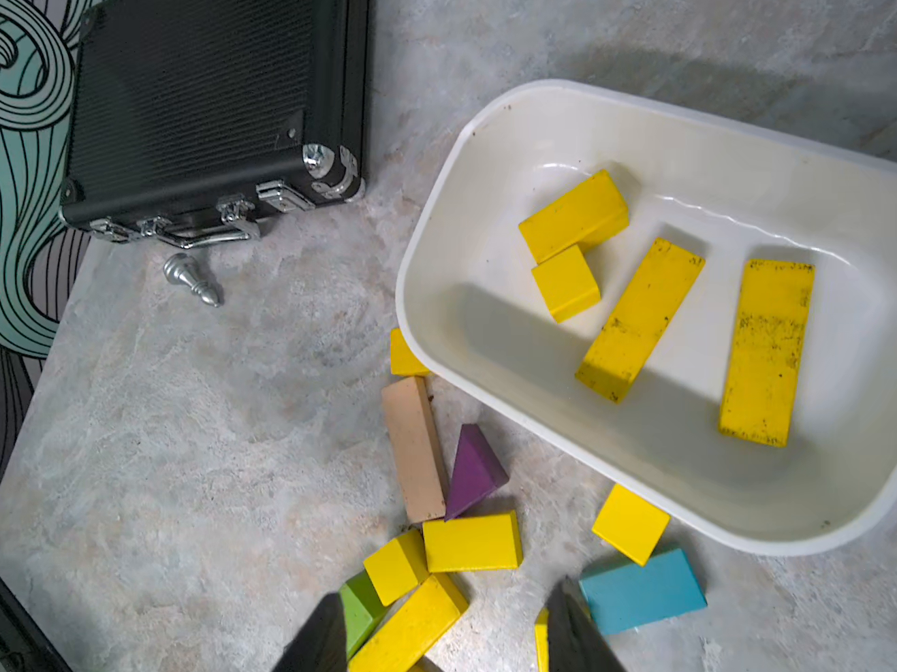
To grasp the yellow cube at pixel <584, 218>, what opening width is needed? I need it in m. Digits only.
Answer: 0.034
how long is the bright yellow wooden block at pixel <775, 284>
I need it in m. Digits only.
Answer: 0.090
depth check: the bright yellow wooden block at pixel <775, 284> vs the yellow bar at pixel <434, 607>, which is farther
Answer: yellow bar
